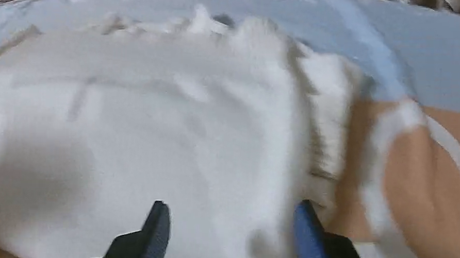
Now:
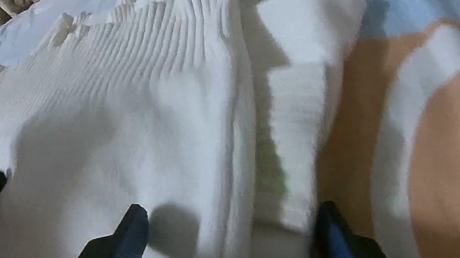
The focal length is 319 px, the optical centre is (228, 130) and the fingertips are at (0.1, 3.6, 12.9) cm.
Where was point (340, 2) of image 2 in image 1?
[352, 71]
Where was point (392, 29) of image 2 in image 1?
[377, 97]
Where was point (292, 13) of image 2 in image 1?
[324, 69]
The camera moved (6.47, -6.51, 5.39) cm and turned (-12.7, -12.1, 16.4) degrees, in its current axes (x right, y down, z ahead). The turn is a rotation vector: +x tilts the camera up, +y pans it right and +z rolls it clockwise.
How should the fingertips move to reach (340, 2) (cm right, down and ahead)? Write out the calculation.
Match in image 1: (352, 71)
Lens distortion: large, but it mostly cancels out here
Without the rotation = (352, 71) rotated by (12.7, 12.1, -16.4) degrees = (414, -69)
Parallax in x = 414 - 340 = 74 px
Pixels from centre = 414 - 228 = 186 px
Depth = (focal length * move right - pixels from centre * move ahead) / parallax = (319 * 6.47 - 186 * 5.39) / 74 = (2063.93 - 1002.54) / 74 = 1061.39 / 74 = 14.3 cm
Right of the camera ≈ 5.6 cm
Down from the camera ≈ -6.4 cm
From the fingertips = (right, down, depth) - fingertips = (5.6, -6.4, 14.3) - (0.1, 3.6, 12.9) = (5.5, -10.0, 1.4) cm
Between the fingers? no
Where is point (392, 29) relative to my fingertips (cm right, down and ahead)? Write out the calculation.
Match in image 1: (377, 97)
Lens distortion: large, but it mostly cancels out here
Without the rotation = (377, 97) rotated by (12.7, 12.1, -16.4) degrees = (453, -48)
Parallax in y = -48 - 29 = -77 px
Pixels from centre = -48 - 130 = -178 px
Depth = (focal length * move down - pixels from centre * move ahead) / parallax = (319 * (-6.51) - (-178) * 5.39) / (-77) = (-2076.69 - (-959.42)) / (-77) = -1117.27 / (-77) = 14.5 cm
Right of the camera ≈ 8.6 cm
Down from the camera ≈ -5.3 cm
From the fingertips = (right, down, depth) - fingertips = (8.6, -5.3, 14.5) - (0.1, 3.6, 12.9) = (8.5, -8.9, 1.6) cm
Between the fingers? no
